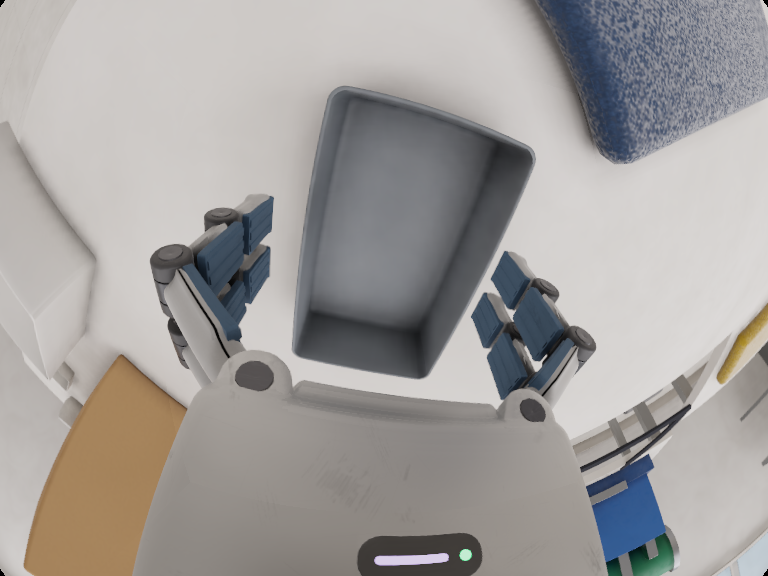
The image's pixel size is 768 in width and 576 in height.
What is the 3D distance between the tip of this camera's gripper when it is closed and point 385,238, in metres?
0.110

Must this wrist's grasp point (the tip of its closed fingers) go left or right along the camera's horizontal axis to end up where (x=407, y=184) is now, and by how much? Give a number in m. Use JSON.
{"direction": "right", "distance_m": 0.020}

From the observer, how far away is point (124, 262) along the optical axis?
26.8 cm

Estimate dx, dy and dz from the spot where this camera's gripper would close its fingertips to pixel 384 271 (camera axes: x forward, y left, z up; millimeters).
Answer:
(126, -1, 2)

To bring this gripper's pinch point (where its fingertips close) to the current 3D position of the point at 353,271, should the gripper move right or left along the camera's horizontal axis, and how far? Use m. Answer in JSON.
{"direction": "left", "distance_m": 0.029}

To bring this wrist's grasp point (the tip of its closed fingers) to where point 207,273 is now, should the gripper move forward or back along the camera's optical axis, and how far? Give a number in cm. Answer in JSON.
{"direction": "back", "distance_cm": 6.8}

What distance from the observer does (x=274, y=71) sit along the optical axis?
0.171 meters

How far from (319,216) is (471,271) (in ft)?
0.417

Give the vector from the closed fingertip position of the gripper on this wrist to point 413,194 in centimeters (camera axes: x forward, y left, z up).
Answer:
(8.2, -2.5, 6.4)

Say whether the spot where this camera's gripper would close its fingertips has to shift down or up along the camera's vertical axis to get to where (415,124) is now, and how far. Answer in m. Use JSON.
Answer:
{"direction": "up", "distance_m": 0.113}

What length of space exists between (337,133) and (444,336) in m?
0.185

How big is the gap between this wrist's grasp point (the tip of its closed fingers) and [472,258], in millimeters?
99

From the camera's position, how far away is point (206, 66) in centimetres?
15.9

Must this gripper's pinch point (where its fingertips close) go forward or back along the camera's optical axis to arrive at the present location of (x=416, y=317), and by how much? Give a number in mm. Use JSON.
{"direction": "forward", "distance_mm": 158}

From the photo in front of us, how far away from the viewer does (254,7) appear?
0.439ft

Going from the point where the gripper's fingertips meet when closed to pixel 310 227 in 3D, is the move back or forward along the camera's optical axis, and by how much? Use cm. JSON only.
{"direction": "forward", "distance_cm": 4.1}

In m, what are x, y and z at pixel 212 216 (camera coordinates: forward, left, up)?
(0.095, 0.067, 0.028)

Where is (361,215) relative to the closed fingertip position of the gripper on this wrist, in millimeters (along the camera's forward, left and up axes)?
(94, 19, 49)

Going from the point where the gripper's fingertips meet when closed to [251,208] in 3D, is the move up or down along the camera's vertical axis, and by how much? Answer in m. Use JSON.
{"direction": "up", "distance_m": 0.020}

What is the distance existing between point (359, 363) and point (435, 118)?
221 millimetres
